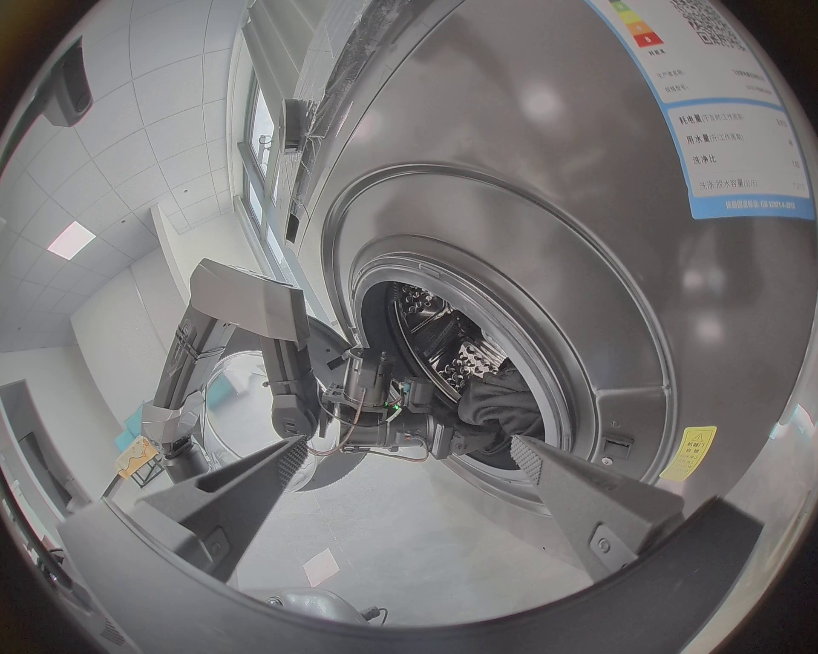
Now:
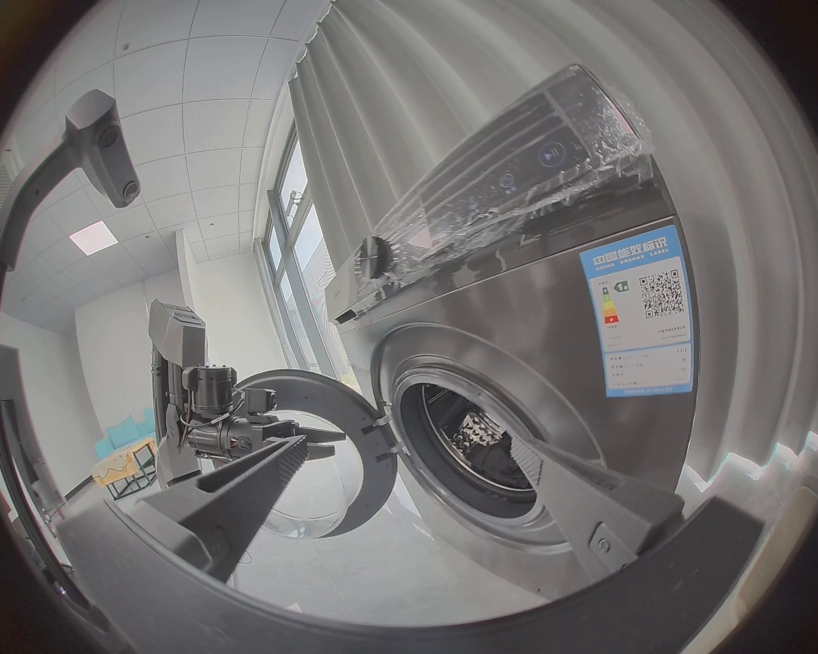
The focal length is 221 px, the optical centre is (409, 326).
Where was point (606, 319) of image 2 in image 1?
moved
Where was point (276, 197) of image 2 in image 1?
[247, 147]
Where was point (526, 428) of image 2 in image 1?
[528, 328]
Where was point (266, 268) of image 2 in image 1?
[250, 225]
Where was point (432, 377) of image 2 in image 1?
[381, 271]
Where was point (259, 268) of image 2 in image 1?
[243, 227]
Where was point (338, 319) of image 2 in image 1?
[289, 238]
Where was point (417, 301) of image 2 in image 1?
[337, 152]
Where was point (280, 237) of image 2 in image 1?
[257, 189]
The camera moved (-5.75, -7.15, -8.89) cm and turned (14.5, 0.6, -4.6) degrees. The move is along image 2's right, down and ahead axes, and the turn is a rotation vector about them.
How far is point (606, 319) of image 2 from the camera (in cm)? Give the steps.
Match in image 1: it moved, so can't triangulate
Depth by eye ~ 11.9 cm
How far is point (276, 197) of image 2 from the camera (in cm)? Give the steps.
Match in image 1: (247, 147)
Lens distortion: too large to triangulate
Depth by eye ~ 239.0 cm
